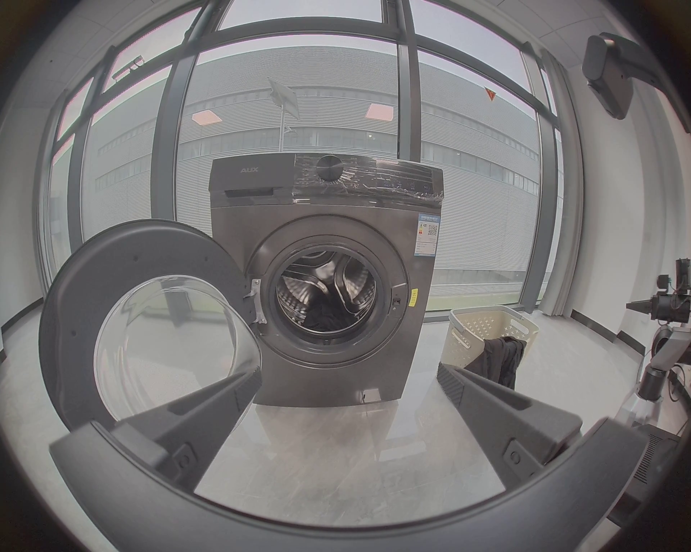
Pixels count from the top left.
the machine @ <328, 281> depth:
758 mm
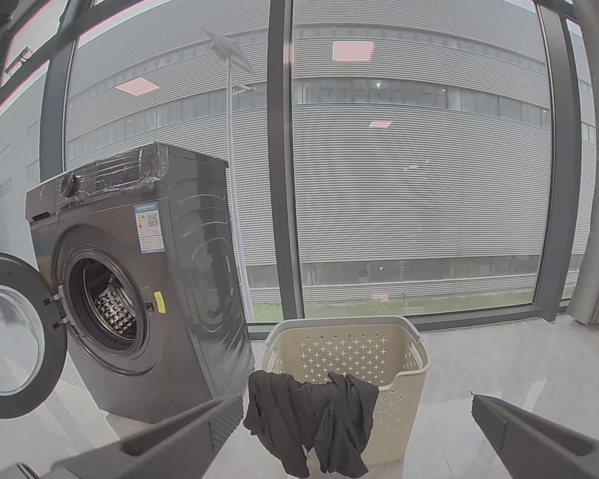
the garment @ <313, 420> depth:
403 mm
